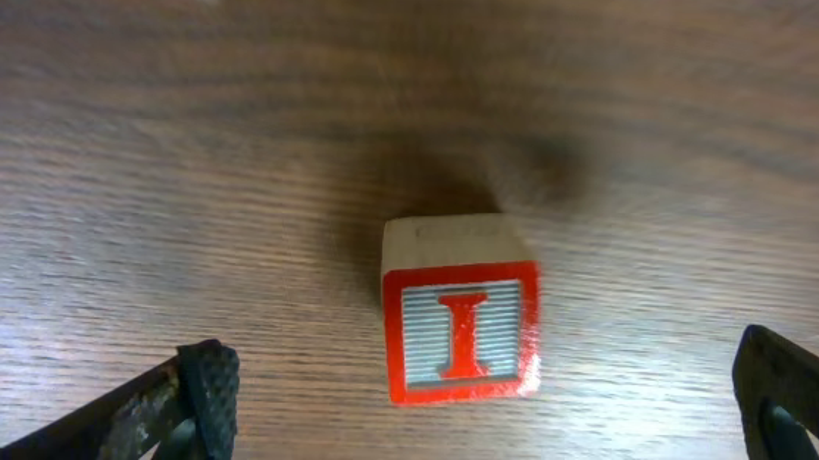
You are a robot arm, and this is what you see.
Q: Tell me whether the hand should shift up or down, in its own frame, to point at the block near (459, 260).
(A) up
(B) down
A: (A)
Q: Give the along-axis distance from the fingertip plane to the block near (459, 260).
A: 0.6 centimeters
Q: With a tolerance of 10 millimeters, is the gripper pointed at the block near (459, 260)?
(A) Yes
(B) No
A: (B)
